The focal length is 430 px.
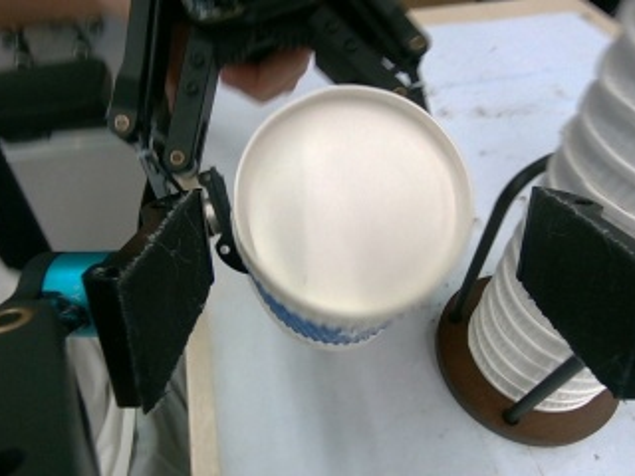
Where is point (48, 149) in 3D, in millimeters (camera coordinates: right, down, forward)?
(-841, -277, 1370)

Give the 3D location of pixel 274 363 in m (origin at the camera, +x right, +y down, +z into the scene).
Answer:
(-0.026, 0.077, 0.266)

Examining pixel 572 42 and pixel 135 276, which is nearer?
pixel 135 276

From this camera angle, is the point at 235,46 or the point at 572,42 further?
the point at 572,42

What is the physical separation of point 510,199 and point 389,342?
4.93 inches

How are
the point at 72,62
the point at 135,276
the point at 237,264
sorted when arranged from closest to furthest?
the point at 135,276 < the point at 237,264 < the point at 72,62

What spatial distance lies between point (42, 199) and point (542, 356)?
53.86 inches

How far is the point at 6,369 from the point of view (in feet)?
0.18

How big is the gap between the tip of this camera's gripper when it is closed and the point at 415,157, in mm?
46

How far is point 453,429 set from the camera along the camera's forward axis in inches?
9.38

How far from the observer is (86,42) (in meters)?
1.79

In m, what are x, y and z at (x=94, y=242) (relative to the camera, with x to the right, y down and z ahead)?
(-0.575, 0.013, 1.127)

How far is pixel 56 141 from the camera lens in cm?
139.3

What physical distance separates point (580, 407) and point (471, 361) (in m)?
0.06

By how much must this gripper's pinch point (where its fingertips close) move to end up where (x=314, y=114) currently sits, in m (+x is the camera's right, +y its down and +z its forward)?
(-0.013, -0.047, 0.031)

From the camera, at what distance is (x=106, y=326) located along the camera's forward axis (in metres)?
0.07

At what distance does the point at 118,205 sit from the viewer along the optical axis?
1.21 m

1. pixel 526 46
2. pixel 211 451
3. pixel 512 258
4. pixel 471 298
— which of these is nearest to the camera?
pixel 512 258

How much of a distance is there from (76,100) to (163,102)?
26.1 centimetres

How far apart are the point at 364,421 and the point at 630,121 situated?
19.5 cm

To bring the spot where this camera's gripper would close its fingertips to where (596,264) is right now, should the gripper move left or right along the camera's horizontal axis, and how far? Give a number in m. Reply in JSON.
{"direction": "right", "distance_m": 0.039}

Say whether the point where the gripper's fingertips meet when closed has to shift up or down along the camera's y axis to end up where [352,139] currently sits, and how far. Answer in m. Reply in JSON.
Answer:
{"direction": "up", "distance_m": 0.039}

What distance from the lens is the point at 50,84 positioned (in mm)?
381

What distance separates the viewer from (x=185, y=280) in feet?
0.29

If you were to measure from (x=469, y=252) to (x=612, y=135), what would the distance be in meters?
0.19

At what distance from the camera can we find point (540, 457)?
0.23 metres

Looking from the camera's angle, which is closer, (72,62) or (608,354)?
(608,354)
